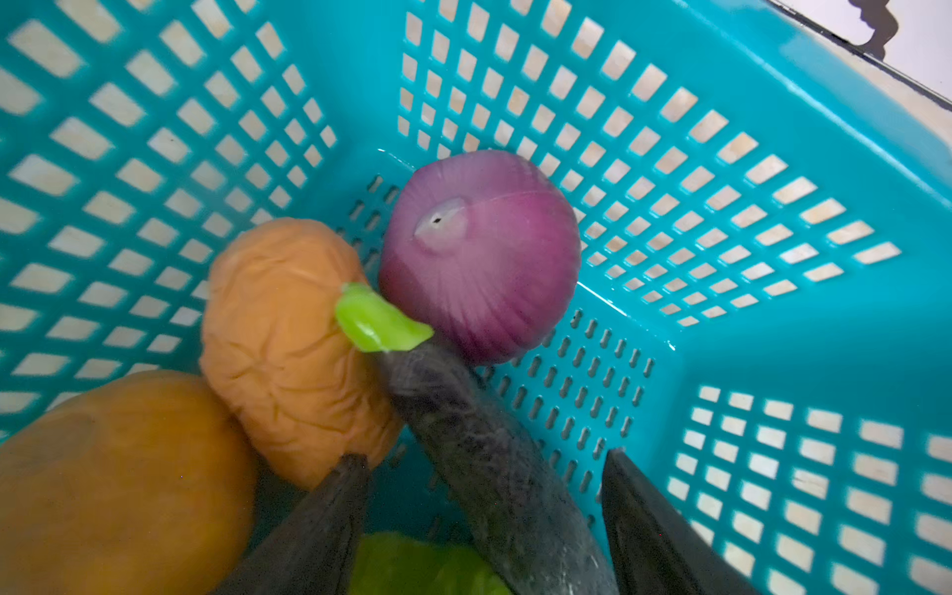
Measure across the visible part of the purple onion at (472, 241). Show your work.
Actual size ~ 6.7 cm
Endpoints: (403, 188), (564, 312)
Apparent size = sqrt((564 - 403)**2 + (312 - 188)**2) = 203 px
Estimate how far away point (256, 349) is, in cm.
8.7
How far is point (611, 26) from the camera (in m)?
0.089
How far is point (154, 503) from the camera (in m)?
0.077
